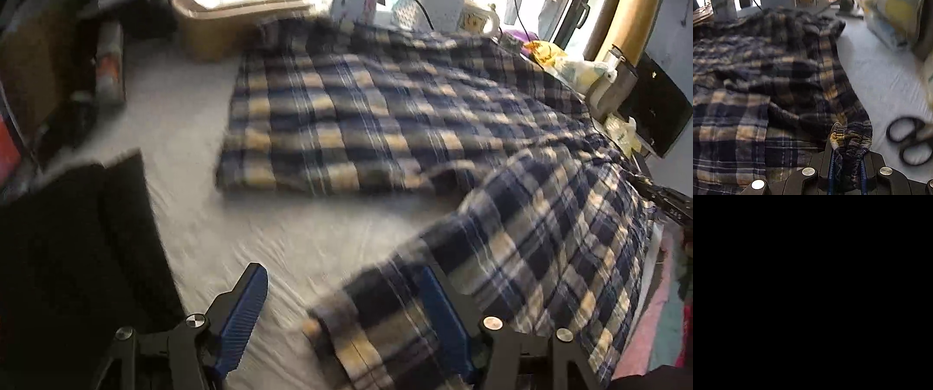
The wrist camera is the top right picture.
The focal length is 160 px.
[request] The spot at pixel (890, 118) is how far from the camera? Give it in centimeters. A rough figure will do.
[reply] I'd say 16 cm.
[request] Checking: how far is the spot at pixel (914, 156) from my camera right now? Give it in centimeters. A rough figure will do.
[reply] The depth is 13 cm.
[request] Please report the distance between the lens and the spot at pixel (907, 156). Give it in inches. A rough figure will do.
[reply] Roughly 5 in from the viewpoint.
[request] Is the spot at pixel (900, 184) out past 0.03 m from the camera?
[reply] Yes
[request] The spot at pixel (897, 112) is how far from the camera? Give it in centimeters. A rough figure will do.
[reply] Maybe 16 cm.
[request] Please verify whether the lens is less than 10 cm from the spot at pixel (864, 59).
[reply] No
